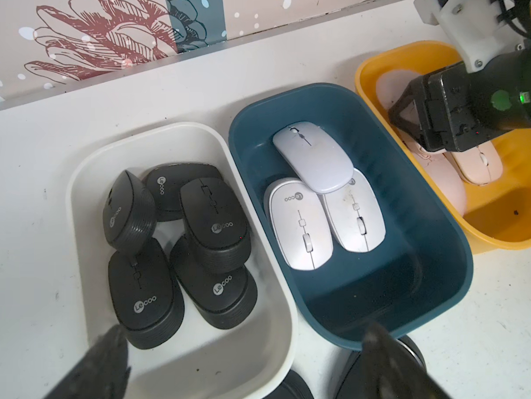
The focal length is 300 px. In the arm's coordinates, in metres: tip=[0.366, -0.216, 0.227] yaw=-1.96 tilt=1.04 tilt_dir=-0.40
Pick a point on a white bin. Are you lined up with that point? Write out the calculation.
White bin: pixel (212, 367)
Where the gripper would land, going straight down: (240, 358)
Error right in the image ≈ -0.025 m
Error up in the image ≈ -0.007 m
Image right, in the arm's axes = (cos(yaw), sin(yaw)) = (cos(-1.96), sin(-1.96)) = (-0.379, -0.925)
Image up, in the arm's axes = (-sin(yaw), cos(yaw)) = (0.925, -0.379)
Move = error right · image right + error up · image up = -0.025 · (-0.379, -0.925) + (-0.007) · (0.925, -0.379) = (0.003, 0.026) m
Goal = tip + move = (0.366, -0.216) + (0.003, 0.026) = (0.369, -0.190) m
Distance to move = √(0.003² + 0.026²) = 0.026 m
Lined up (within 0.02 m)? 0.026 ≥ 0.02, so no
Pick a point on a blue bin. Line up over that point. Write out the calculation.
Blue bin: pixel (417, 276)
Where the gripper would land, going straight down: (240, 358)
Error right in the image ≈ 0.183 m
Error up in the image ≈ 0.066 m
Image right, in the arm's axes = (cos(yaw), sin(yaw)) = (cos(-1.96), sin(-1.96)) = (-0.379, -0.925)
Image up, in the arm's axes = (-sin(yaw), cos(yaw)) = (0.925, -0.379)
Move = error right · image right + error up · image up = 0.183 · (-0.379, -0.925) + 0.066 · (0.925, -0.379) = (-0.008, -0.194) m
Goal = tip + move = (0.366, -0.216) + (-0.008, -0.194) = (0.358, -0.410) m
Distance to move = √((-0.008)² + (-0.194)²) = 0.194 m
Lined up before moving (within 0.02 m)? 0.194 ≥ 0.02, so no
